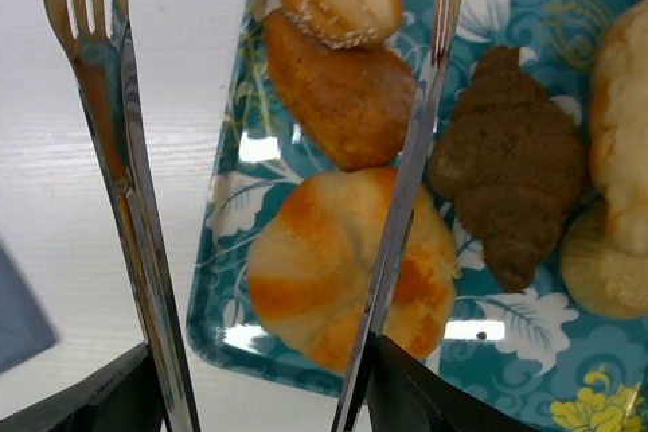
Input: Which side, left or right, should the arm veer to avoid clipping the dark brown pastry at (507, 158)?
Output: Left.
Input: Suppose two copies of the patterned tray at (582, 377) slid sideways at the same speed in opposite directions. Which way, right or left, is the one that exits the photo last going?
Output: Left.
